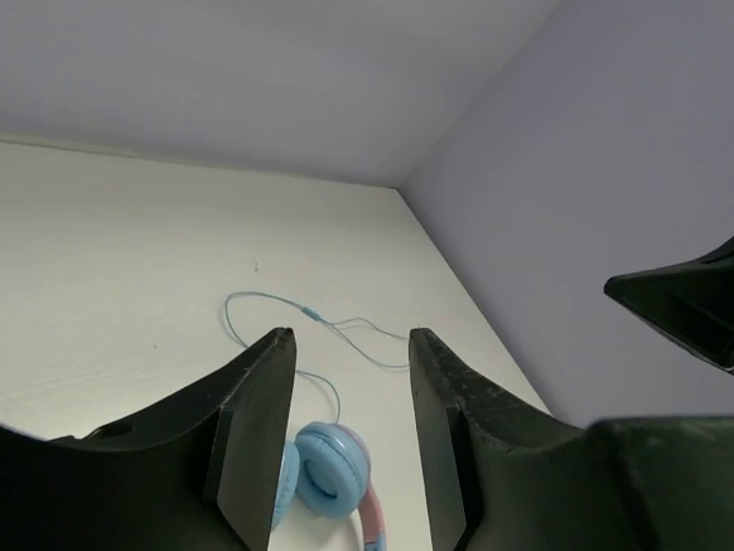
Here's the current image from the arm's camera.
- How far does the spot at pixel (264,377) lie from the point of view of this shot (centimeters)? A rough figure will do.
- 11 cm
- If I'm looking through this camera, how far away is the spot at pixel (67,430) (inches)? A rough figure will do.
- 16 in
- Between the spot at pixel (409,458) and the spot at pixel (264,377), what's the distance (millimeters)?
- 530 mm
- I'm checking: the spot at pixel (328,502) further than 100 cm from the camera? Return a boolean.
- false
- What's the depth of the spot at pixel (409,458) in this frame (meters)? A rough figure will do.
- 0.59 m
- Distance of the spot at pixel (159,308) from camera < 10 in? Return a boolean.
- false
